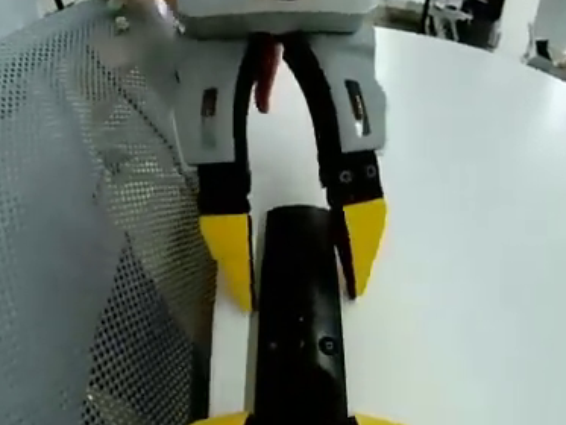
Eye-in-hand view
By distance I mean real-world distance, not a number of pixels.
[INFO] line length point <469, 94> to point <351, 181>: 348 mm
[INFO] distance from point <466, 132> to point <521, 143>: 75 mm
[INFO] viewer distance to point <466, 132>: 269 mm
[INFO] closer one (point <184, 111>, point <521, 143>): point <184, 111>
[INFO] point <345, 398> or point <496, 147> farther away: point <496, 147>
